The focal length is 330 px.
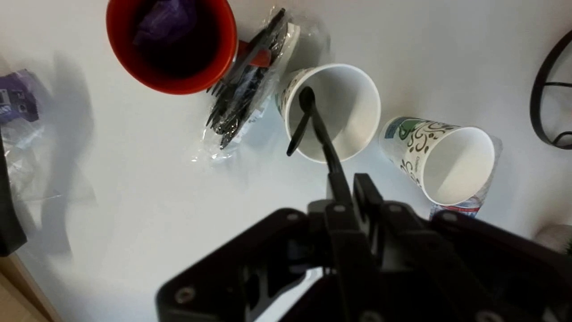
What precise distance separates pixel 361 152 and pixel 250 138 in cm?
15.1

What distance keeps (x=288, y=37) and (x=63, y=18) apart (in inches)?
8.31

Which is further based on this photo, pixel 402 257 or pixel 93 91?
pixel 93 91

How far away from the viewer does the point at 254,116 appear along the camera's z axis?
0.361 m

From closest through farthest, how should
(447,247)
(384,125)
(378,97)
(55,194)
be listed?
(447,247) → (378,97) → (55,194) → (384,125)

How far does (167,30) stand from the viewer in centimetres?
26.6

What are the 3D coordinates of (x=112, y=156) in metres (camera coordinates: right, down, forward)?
(-0.190, -0.006, 0.355)

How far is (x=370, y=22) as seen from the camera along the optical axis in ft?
1.240

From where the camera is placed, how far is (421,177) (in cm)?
33.8

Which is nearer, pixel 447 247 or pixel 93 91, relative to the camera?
pixel 447 247

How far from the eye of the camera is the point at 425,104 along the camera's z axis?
0.436 meters

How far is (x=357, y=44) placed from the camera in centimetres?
38.3

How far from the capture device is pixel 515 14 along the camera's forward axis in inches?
16.66

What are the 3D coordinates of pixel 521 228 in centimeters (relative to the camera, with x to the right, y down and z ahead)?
(41.1, 11.7, 58.0)

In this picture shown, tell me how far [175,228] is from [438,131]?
322 millimetres

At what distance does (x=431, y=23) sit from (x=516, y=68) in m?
0.158

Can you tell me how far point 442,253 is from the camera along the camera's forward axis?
0.094 metres
